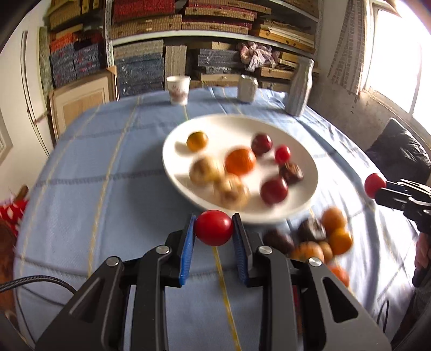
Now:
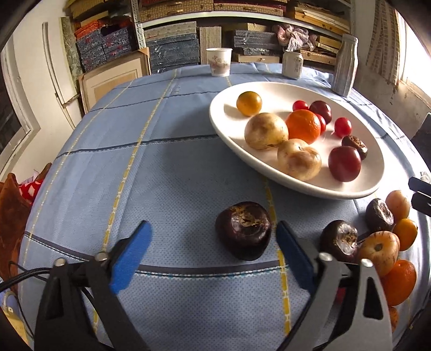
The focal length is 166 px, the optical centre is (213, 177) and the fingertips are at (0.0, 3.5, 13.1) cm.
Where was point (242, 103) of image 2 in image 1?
[191, 142]
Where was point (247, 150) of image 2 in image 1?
[189, 187]
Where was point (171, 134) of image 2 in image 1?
[134, 168]
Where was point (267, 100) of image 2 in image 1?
[214, 135]
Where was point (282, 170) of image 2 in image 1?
[216, 202]
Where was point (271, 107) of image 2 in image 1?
[217, 141]
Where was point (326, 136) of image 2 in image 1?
[264, 164]
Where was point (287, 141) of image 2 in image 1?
[221, 179]
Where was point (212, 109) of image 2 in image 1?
[165, 149]
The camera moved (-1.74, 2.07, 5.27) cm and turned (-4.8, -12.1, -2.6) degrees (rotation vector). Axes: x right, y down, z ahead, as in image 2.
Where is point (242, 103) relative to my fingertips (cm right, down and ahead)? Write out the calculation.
In image 1: (191, 142)
Lens distortion: too large to triangulate
Depth ≈ 21.0 cm
Right of the camera ≈ 4.0 cm
Down from the camera ≈ -10.2 cm
From the fingertips = (right, down, depth) - fingertips = (4.0, -10.2, 21.0) - (0.0, 3.5, 13.1) = (4.0, -13.7, 7.9) cm
Would closing now pinch that exact spot? no
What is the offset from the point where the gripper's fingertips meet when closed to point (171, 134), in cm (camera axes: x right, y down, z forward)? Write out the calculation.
In image 1: (134, 168)
Lens distortion: too large to triangulate
Depth ≈ 22.6 cm
Right of the camera ≈ -5.9 cm
Down from the camera ≈ -6.2 cm
From the fingertips = (right, down, depth) - fingertips = (-5.9, -6.2, 22.6) - (0.0, 3.5, 13.1) = (-5.9, -9.7, 9.5) cm
Would closing now pinch that exact spot? no
